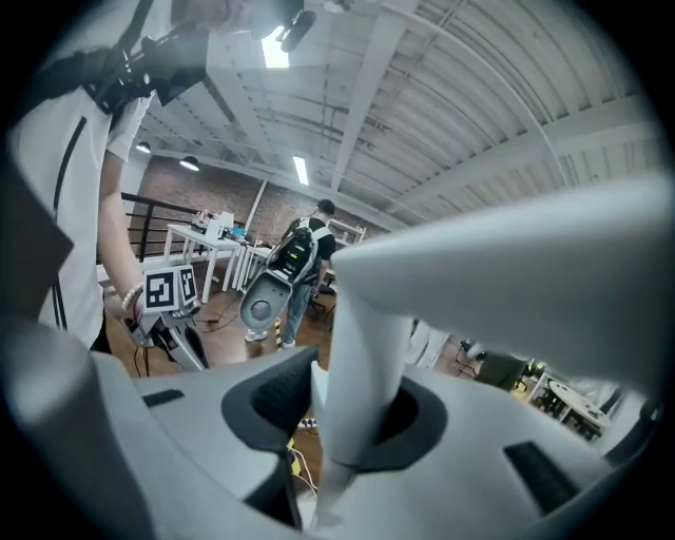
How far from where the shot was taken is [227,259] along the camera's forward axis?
11.621 ft

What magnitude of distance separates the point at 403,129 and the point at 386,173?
4.195 feet

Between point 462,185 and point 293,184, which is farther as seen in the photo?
point 293,184

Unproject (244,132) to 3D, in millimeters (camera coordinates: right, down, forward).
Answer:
(-2023, -3004, 2574)

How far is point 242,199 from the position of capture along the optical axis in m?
3.929

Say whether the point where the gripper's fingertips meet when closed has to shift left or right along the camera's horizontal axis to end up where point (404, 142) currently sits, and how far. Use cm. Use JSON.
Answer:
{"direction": "right", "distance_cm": 103.7}

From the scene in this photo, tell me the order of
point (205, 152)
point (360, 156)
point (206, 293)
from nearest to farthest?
point (206, 293) < point (360, 156) < point (205, 152)

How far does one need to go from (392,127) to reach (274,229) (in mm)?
3762

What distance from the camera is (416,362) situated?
1780mm

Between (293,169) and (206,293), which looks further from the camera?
(293,169)

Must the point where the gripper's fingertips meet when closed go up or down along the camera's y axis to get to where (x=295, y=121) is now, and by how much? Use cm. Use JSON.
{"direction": "up", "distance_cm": 264.6}

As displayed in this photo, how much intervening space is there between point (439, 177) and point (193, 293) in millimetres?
3184

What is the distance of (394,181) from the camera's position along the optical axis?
10.148 ft

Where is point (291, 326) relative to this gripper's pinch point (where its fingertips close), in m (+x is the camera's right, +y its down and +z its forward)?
(-0.447, 0.551, 1.443)

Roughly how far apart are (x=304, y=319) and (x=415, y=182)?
10.904ft

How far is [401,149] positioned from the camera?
2065 millimetres

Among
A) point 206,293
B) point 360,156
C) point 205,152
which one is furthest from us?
point 205,152

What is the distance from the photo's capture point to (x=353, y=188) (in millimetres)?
4176

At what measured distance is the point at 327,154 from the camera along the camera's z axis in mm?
3001

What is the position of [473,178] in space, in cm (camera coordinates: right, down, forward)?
(178.4, -116.0, 151.2)

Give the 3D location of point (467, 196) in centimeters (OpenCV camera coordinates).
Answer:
(248.9, -134.4, 232.9)

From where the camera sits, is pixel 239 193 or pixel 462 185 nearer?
pixel 462 185

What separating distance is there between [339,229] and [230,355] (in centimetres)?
386.2

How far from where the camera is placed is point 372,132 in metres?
1.930

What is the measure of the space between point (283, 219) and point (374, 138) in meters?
3.189

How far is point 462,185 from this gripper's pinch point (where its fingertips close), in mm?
2730

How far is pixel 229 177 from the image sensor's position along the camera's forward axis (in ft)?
12.109
